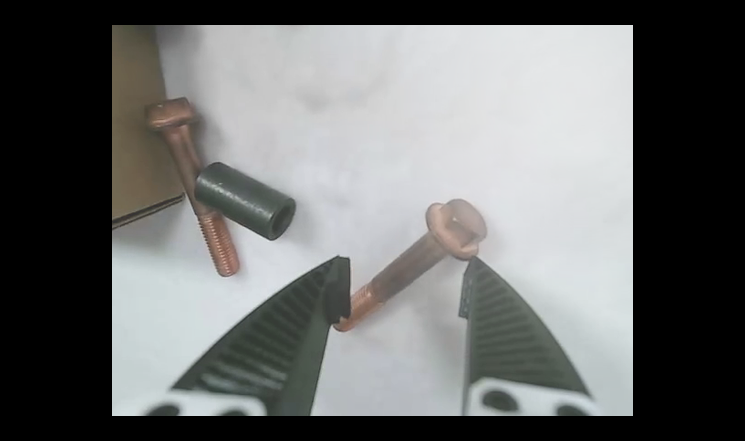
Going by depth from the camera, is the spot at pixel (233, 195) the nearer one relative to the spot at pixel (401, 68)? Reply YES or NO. NO
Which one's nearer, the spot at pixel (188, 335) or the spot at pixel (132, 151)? the spot at pixel (132, 151)
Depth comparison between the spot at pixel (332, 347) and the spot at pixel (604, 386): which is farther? the spot at pixel (332, 347)
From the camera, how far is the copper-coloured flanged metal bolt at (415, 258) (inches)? 5.4 inches
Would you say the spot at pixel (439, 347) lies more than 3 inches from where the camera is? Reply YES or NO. YES
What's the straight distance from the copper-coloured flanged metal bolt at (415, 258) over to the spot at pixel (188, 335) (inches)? 5.7 inches
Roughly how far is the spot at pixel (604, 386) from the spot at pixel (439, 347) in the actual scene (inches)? 2.2 inches
